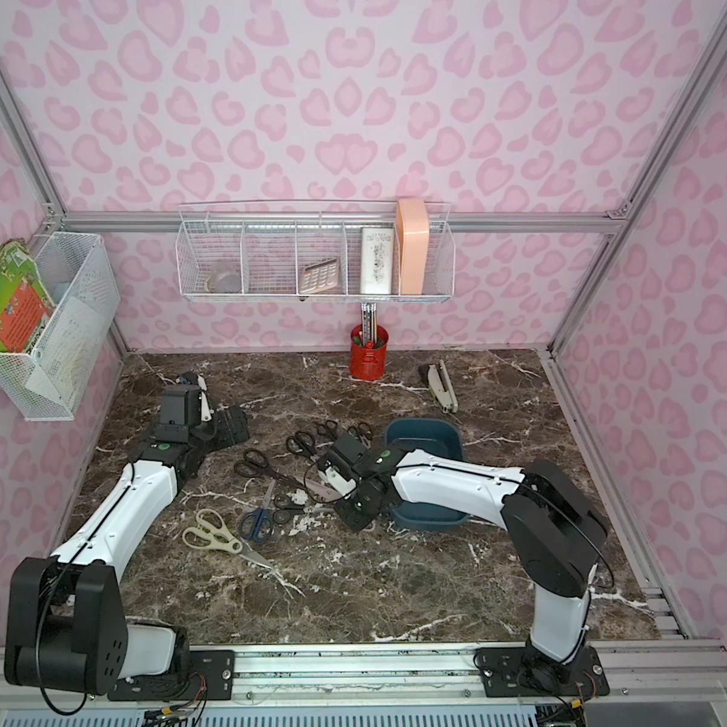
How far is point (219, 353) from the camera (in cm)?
124.4
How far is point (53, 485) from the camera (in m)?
0.972
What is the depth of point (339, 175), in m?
0.923
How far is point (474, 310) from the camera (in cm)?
118.3
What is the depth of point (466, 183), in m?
0.938
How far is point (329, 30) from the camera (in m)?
0.747
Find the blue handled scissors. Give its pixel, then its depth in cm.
(257, 526), 91.1 cm
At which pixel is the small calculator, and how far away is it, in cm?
(324, 276), 95.2 cm
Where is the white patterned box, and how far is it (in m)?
(377, 244), 0.940 m
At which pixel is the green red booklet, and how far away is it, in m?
(7, 308), 0.732 m
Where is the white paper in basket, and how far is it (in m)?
(63, 362), 0.840 m
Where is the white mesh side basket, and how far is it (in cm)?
(52, 381), 74.2 cm
